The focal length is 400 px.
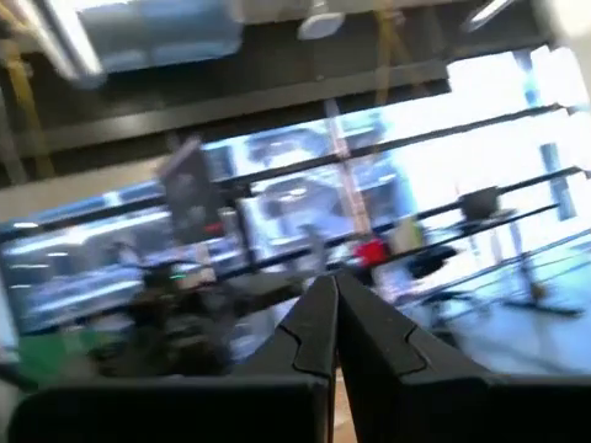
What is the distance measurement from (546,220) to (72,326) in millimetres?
4362

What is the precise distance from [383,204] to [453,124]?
111.3 cm

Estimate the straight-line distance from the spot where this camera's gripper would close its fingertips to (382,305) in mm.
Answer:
26

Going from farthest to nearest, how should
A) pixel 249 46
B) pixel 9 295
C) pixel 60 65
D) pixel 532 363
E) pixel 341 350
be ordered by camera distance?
pixel 249 46 → pixel 9 295 → pixel 60 65 → pixel 532 363 → pixel 341 350

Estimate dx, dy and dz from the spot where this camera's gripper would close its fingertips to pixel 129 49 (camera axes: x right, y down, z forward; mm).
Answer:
(-1227, -1278, 2815)

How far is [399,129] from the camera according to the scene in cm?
389.2

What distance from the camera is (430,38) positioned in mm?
3942

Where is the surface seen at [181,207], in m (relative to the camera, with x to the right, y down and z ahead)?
(-0.414, -0.051, 1.459)

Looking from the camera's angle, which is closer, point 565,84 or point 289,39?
point 289,39

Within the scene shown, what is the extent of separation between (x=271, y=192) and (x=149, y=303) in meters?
3.11

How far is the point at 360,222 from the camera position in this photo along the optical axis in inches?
149.61

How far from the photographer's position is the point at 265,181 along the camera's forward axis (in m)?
3.67

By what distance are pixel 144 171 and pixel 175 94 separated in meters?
0.72

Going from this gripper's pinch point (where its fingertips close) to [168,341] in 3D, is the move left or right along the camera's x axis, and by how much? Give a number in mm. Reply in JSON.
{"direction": "left", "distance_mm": 196}

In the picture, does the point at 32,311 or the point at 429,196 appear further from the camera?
the point at 429,196

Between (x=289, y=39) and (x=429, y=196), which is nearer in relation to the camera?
(x=289, y=39)

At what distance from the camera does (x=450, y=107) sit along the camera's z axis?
13.090ft

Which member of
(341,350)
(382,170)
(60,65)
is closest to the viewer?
(341,350)

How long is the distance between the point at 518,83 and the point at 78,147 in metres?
4.26

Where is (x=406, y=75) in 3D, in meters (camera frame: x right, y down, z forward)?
(1.094, -1.432, 3.882)

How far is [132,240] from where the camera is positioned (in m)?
3.23

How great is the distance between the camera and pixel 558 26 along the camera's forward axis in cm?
401.2

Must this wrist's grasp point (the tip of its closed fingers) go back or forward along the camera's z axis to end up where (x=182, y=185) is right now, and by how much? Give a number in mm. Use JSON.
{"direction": "forward", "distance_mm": 1320}

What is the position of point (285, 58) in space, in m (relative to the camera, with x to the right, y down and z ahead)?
(-0.095, -1.484, 3.619)

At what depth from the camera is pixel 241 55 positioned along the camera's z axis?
11.587 feet

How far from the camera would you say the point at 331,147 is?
3771 millimetres

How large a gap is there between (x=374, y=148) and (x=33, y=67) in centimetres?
297.1
